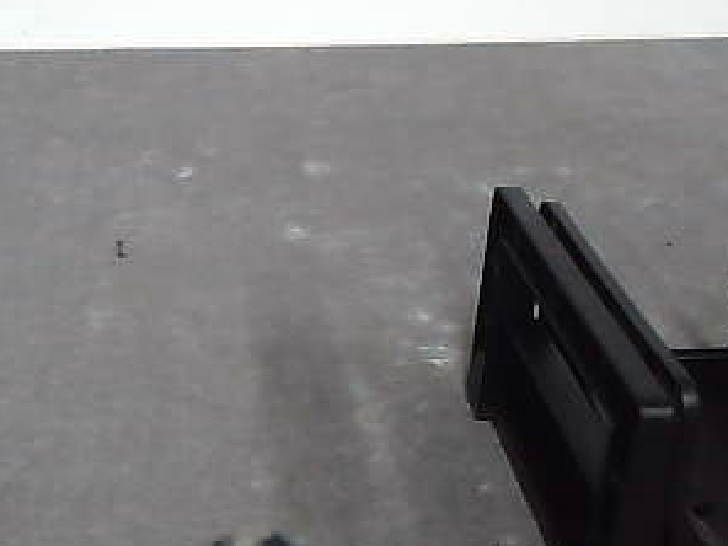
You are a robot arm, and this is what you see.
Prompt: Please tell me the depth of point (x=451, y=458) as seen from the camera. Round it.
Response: 35 centimeters

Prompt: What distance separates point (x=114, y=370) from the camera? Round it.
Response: 38 centimeters

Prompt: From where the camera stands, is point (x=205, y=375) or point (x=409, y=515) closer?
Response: Point (x=409, y=515)

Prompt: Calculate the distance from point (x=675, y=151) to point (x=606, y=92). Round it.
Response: 9 centimeters

